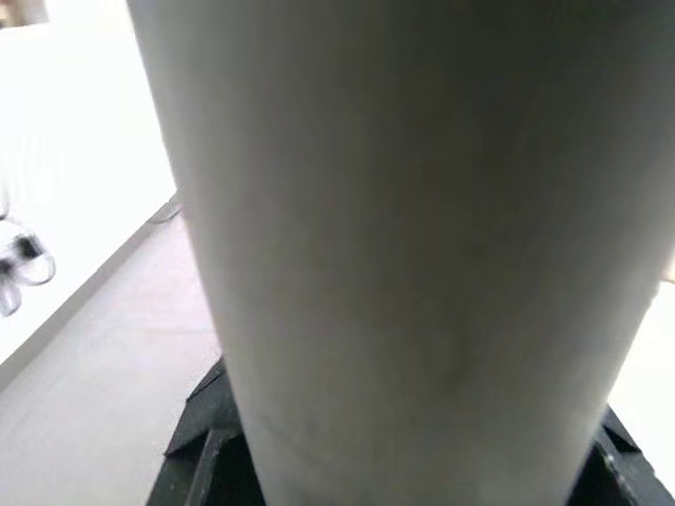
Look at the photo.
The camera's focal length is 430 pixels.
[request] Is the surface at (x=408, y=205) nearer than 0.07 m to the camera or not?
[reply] yes
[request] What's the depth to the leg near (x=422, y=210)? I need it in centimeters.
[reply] That's 5.0 cm.
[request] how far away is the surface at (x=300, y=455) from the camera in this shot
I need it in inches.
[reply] The surface at (x=300, y=455) sits about 2.6 in away.
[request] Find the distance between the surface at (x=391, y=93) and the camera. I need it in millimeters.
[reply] It's roughly 47 mm from the lens.
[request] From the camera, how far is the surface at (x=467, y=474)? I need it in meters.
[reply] I'd estimate 0.062 m.
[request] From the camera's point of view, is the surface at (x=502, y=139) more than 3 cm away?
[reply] yes
